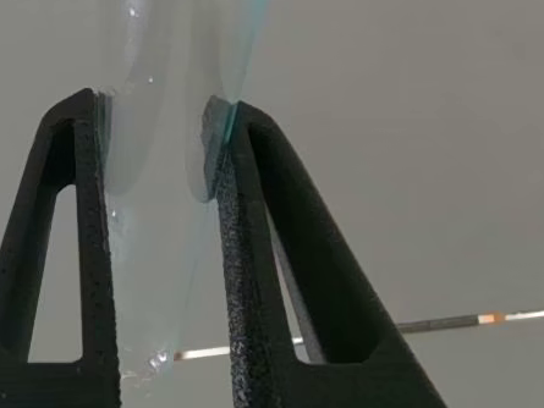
**distance from camera to point (349,170)?**
About 0.42 m from the camera.

**Distance, point (54,319) to point (294,5)?**
They're about 0.21 m apart.

**Any idea how far point (83,61) is from point (423,290)?**
Approximately 0.21 m.

**I want to know how far point (423,290) is from the camera.**
Close to 0.42 m.

**Camera distance of point (83,61)?**
About 0.42 m from the camera.

**What is the distance between the camera and point (294,5)?**
Its depth is about 0.43 m.

**depth of point (517,259)**
About 0.42 m.

**Depth estimate for point (54,319), please.**
The depth is 0.39 m.

